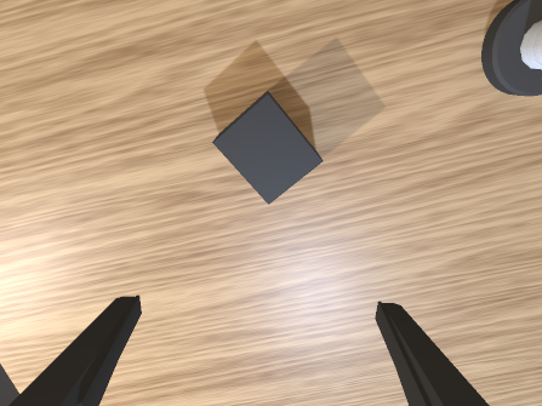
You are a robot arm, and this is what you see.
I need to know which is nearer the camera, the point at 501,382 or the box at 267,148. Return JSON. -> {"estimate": "box at 267,148"}
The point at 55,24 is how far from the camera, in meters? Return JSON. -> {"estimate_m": 0.327}
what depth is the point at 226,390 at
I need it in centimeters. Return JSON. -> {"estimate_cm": 48.1}
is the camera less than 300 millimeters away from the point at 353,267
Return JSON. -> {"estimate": false}
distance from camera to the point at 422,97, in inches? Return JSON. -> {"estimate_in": 14.0}
